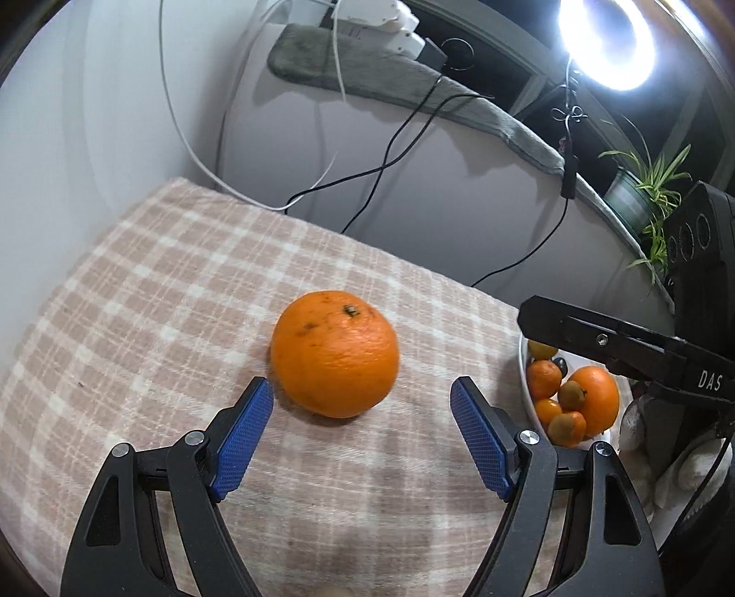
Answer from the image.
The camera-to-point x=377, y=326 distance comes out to 15.0 centimeters.
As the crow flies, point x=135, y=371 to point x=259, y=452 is 8.7 centimeters.
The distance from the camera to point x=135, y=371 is 12.2 centimeters.
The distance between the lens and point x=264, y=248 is 22.5 centimeters.
